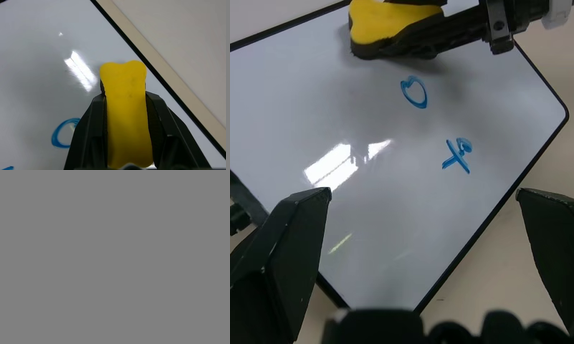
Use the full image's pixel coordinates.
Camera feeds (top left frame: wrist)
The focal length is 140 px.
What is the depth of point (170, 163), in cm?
6.4
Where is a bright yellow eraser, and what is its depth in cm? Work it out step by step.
Pixel: (126, 117)
Edges: (122, 63), (129, 162)
Apparent size = sqrt((129 - 122)**2 + (162 - 63)**2) = 99 px
Physical size ~ 6.2 cm
Depth = focal length * physical size / apparent size = 140 * 6.2 / 99 = 8.8 cm
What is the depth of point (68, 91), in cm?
11.2
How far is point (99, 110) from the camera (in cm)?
7.4
